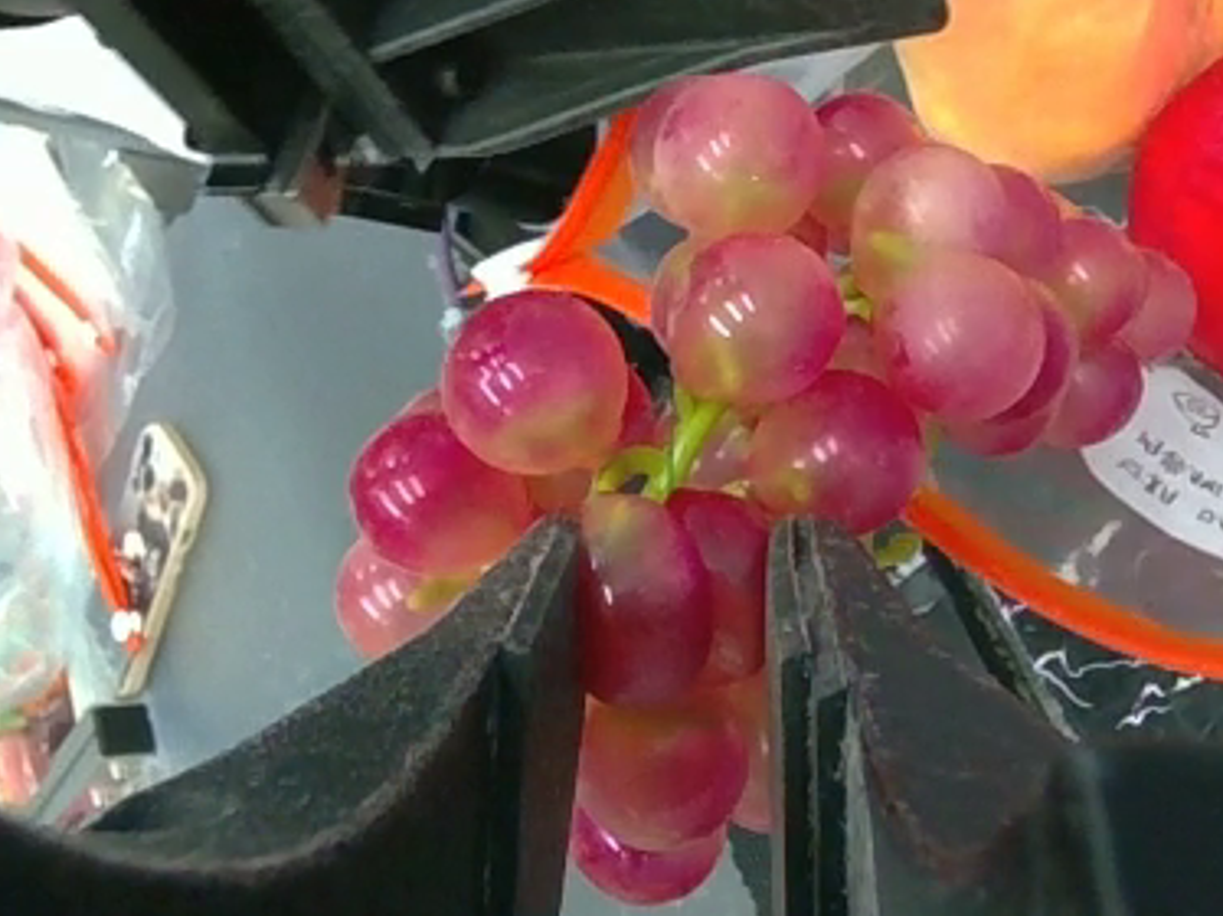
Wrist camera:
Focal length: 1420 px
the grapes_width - 0.7 in
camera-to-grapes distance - 5.7 in
